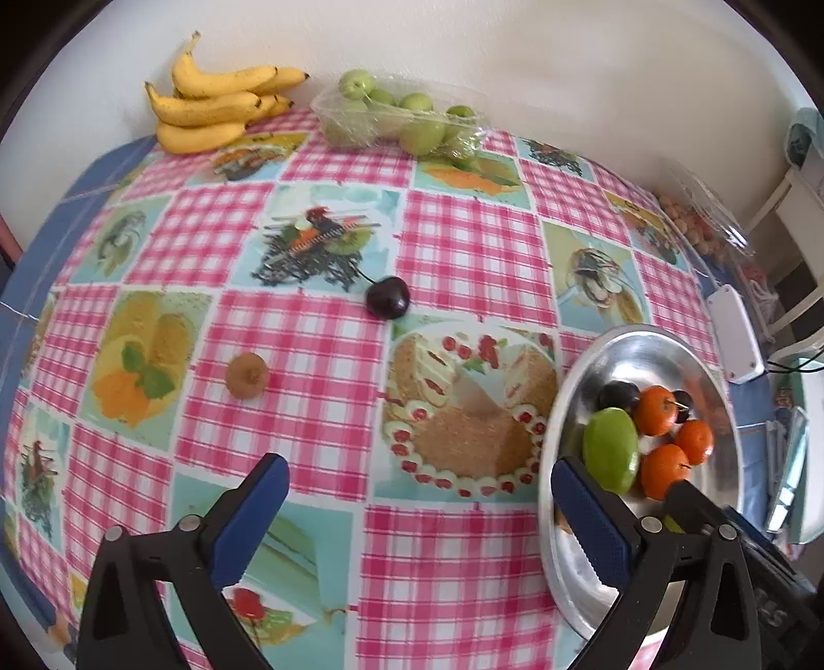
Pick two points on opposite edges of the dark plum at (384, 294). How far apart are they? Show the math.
Physical size ≈ 2.7 cm
Opposite edges: (364, 298), (409, 291)
Apparent size = √((409 - 364)² + (298 - 291)²) = 46 px
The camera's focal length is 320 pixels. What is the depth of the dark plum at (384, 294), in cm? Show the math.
Depth = focal length × physical size / apparent size = 320 × 2.7 / 46 = 18.8 cm
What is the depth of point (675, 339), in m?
0.188
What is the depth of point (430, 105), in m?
0.282
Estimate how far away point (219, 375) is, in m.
0.167
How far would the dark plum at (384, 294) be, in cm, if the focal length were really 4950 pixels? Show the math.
Depth = focal length × physical size / apparent size = 4950 × 2.7 / 46 = 290.5 cm
